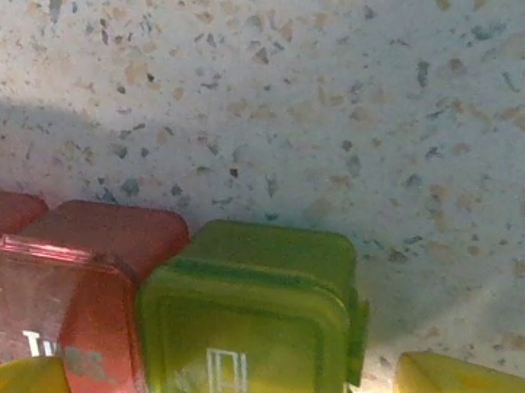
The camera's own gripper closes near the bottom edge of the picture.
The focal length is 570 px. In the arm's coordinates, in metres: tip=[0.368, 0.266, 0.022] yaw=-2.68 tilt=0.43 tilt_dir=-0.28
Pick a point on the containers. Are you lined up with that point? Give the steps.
Containers: pixel (66, 312)
Going straight down, the gripper lands at: (228, 382)
Error right in the image ≈ -0.026 m
Error up in the image ≈ 0.012 m
Image right, in the arm's axes = (cos(yaw), sin(yaw)) = (cos(-2.68), sin(-2.68)) = (-0.895, -0.445)
Image up, in the arm's axes = (-sin(yaw), cos(yaw)) = (0.445, -0.895)
Move = error right × image right + error up × image up = -0.026 × (-0.895, -0.445) + 0.012 × (0.445, -0.895) = (0.029, 0.001) m
New position = tip + move = (0.368, 0.266) + (0.029, 0.001) = (0.397, 0.267) m
Distance to move = √(0.029² + 0.001²) = 0.029 m
Lined up (within 0.02 m)? 0.029 ≥ 0.02, so no
